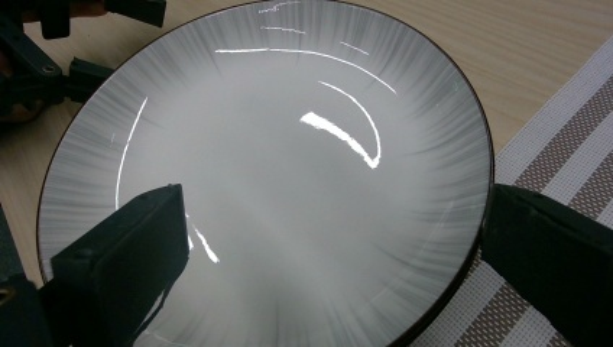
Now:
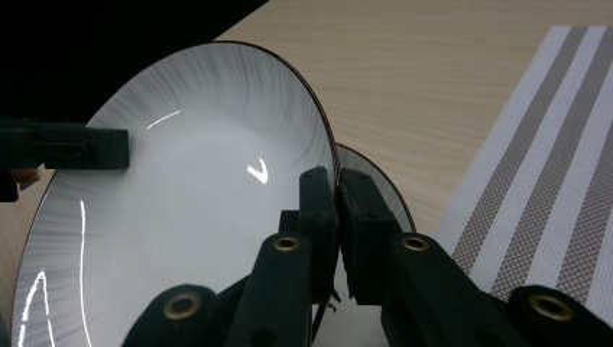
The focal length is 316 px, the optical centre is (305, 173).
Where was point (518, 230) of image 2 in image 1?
[586, 186]
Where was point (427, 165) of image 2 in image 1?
[493, 92]
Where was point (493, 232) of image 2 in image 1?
[556, 182]
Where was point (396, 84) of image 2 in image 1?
out of view
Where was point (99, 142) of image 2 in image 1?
moved
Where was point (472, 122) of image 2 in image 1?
[559, 52]
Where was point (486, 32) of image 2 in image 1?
out of view
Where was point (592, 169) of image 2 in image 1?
out of view
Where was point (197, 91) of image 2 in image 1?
out of view
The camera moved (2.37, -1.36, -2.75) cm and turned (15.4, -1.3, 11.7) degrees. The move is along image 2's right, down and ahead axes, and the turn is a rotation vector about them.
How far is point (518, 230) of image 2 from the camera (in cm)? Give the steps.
Same point in image 1: (586, 186)
Lens distortion: small
Corrected for the turn = (586, 186) rotated by (-15.4, 1.3, -11.7) degrees = (611, 212)
Disparity in x = 611 − 518 = 93 px
Pixels from centre = 611 − 305 = 306 px
Depth = (focal length × move right − pixels from centre × move ahead) / disparity = (316 × 2.37 − 306 × (-2.75)) / 93 = (748.92 − (-841.5)) / 93 = 1590.42 / 93 = 17.1 cm
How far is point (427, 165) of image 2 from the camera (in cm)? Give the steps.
Same point in image 1: (493, 92)
Lens distortion: small
Corrected for the turn = (493, 92) rotated by (-15.4, 1.3, -11.7) degrees = (482, 142)
Disparity in x = 482 − 427 = 55 px
Pixels from centre = 482 − 305 = 177 px
Depth = (focal length × move right − pixels from centre × move ahead) / disparity = (316 × 2.37 − 177 × (-2.75)) / 55 = (748.92 − (-486.75)) / 55 = 1235.67 / 55 = 22.5 cm
